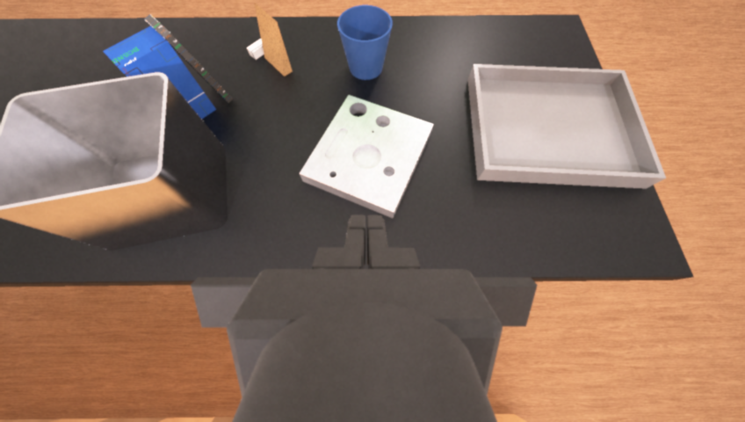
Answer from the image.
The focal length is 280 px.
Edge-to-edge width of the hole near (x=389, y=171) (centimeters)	1.8
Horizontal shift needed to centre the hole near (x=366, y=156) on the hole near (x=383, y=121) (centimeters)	7.1
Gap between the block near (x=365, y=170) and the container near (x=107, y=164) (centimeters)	11.6
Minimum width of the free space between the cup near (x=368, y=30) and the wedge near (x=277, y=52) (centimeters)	9.4
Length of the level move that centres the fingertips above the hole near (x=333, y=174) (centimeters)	16.6
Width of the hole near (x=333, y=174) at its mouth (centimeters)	1.1
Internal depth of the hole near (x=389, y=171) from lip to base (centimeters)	1.5
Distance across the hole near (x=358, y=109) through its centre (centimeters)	3.0
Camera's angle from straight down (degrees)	23
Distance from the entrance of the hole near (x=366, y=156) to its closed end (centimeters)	0.9
